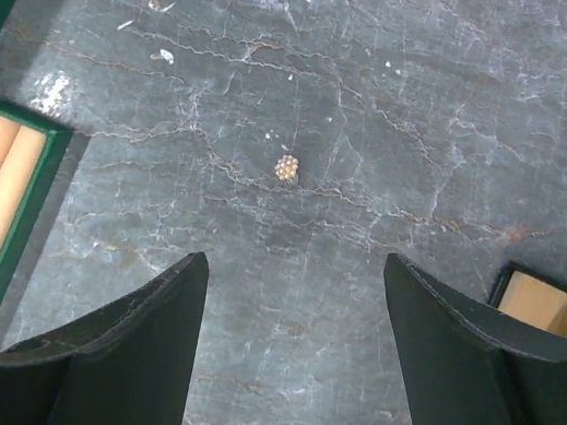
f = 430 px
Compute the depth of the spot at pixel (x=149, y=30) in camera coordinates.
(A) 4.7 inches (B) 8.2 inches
(B) 8.2 inches

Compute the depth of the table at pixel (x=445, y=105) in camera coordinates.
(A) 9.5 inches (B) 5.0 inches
(A) 9.5 inches

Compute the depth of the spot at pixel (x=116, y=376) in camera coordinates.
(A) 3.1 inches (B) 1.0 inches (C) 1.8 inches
(A) 3.1 inches

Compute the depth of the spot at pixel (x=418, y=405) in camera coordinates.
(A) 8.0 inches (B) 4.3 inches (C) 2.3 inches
(B) 4.3 inches

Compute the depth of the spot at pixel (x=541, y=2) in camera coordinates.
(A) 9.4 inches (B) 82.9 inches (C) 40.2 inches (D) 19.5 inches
(A) 9.4 inches

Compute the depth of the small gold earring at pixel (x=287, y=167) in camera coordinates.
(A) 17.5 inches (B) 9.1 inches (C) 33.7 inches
(B) 9.1 inches

